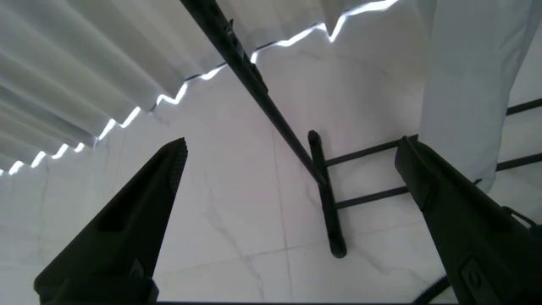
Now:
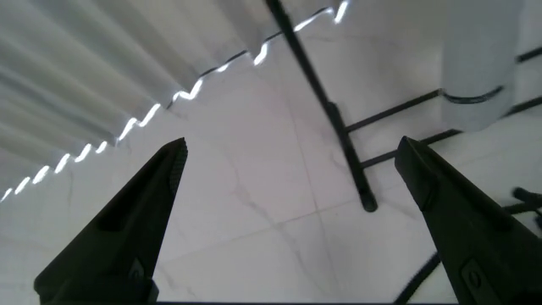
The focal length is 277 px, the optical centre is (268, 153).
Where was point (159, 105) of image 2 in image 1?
[141, 109]
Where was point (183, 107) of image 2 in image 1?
[165, 112]
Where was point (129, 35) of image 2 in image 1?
[108, 37]
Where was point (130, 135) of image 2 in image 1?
[110, 135]
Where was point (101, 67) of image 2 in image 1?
[78, 67]
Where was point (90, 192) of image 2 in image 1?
[65, 193]
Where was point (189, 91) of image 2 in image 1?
[173, 96]
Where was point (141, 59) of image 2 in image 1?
[122, 62]
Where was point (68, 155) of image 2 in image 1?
[43, 152]
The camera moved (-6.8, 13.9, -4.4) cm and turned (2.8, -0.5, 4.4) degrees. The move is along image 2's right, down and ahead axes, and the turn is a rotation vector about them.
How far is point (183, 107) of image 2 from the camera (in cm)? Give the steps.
Same point in image 1: (165, 112)
Lens distortion: small
Corrected for the turn = (165, 112) rotated by (-2.8, 0.5, -4.4) degrees = (166, 134)
Disparity in y = 134 − 107 = 27 px
Pixels from centre = 134 − 153 = -19 px
Depth = (focal length × move down − pixels from centre × move ahead) ÷ disparity = (277 × 13.9 − (-19) × (-4.4)) ÷ 27 = (3850.3 − 83.6) ÷ 27 = 3766.7 ÷ 27 = 139.5 cm
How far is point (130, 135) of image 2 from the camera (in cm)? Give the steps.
Same point in image 1: (110, 135)
Lens distortion: small
Corrected for the turn = (110, 135) rotated by (-2.8, 0.5, -4.4) degrees = (113, 161)
Disparity in y = 161 − 135 = 26 px
Pixels from centre = 161 − 153 = 8 px
Depth = (focal length × move down − pixels from centre × move ahead) ÷ disparity = (277 × 13.9 − 8 × (-4.4)) ÷ 26 = (3850.3 − (-35.2)) ÷ 26 = 3885.5 ÷ 26 = 149.4 cm
